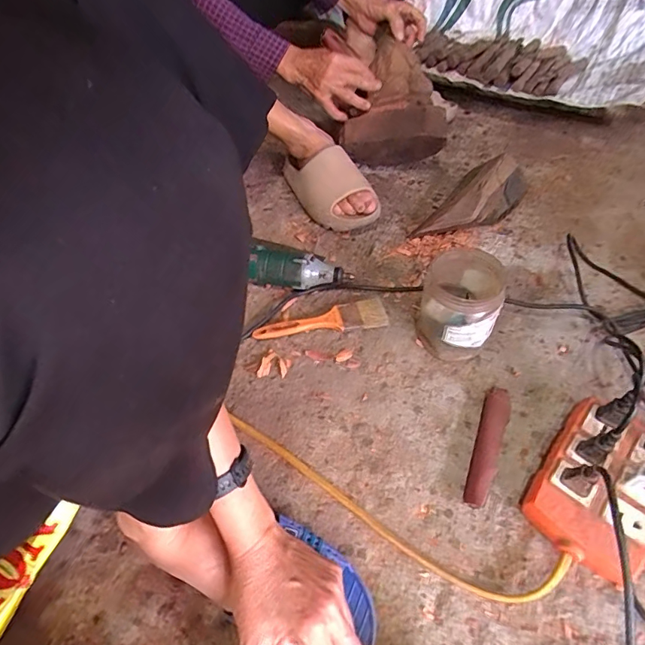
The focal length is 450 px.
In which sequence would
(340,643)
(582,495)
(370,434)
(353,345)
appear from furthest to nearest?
(353,345), (370,434), (582,495), (340,643)

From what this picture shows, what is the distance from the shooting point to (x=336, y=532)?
0.47m

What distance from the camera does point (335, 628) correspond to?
0.35 metres

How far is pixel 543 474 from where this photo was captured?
47.0cm

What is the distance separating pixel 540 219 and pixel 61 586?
0.84m

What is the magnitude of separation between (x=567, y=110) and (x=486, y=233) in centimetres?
45.3

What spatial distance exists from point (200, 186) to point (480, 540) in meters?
0.47

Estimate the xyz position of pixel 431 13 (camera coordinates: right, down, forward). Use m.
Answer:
(0.265, -0.756, 1.110)

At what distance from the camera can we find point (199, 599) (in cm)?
42.5

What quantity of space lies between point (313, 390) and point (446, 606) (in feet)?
0.87

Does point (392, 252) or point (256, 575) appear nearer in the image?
point (256, 575)

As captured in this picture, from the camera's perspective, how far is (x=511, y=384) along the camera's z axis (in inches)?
22.71

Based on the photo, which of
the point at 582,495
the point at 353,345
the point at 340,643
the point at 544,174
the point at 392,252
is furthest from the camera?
the point at 544,174

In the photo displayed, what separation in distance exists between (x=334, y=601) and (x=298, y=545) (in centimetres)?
5.6

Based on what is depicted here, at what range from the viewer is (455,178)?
864mm

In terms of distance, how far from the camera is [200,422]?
199mm

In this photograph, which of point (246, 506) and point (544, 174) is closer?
point (246, 506)

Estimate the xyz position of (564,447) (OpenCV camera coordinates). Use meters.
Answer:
(0.259, 0.134, 0.487)

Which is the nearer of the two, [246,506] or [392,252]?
[246,506]

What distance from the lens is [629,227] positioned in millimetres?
793

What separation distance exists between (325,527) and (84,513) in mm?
253

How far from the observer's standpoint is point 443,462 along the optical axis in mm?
513

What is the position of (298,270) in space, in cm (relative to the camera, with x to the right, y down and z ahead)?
(-3.5, -7.4, 64.5)
